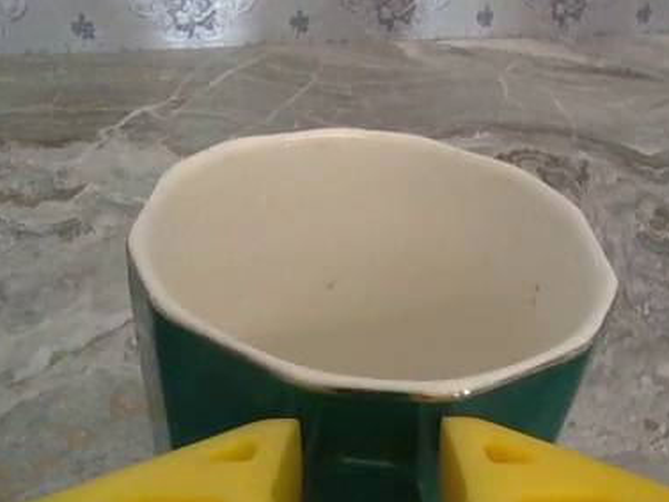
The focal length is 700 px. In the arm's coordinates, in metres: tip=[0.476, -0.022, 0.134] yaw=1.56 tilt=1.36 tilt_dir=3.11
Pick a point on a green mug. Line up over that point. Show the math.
Green mug: pixel (368, 300)
Spot straight below the gripper: (369, 458)
Offset right in the picture ≈ 0.003 m
Offset up in the picture ≈ 0.064 m
Picture right, in the arm's axes = (cos(yaw), sin(yaw)) = (cos(1.56), sin(1.56)) = (0.011, 1.000)
Picture up, in the arm's axes = (-sin(yaw), cos(yaw)) = (-1.000, 0.011)
Move = offset right × picture right + offset up × picture up = 0.003 × (0.011, 1.000) + 0.064 × (-1.000, 0.011) = (-0.064, 0.004) m
Goal = tip + move = (0.476, -0.022) + (-0.064, 0.004) = (0.412, -0.018) m
Length of the move = √((-0.064)² + 0.004²) = 0.064 m
Lined up to begin with (within 0.02 m)? 0.064 ≥ 0.02, so no
